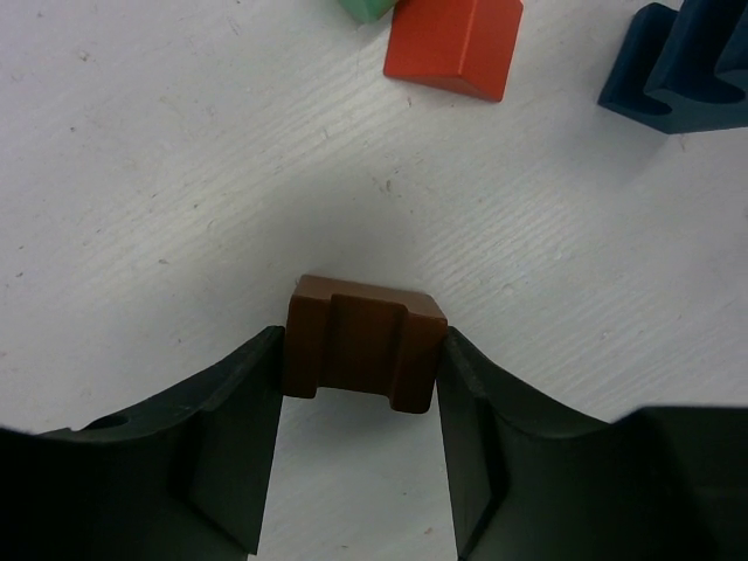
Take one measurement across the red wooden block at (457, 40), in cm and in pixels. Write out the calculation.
True size ~ 4.0 cm
Endpoints: (391, 26), (512, 52)
Size in the image = sqrt((512 - 391)**2 + (52 - 26)**2) = 124 px
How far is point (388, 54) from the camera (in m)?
0.144
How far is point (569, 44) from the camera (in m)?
0.153
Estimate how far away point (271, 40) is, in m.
0.142
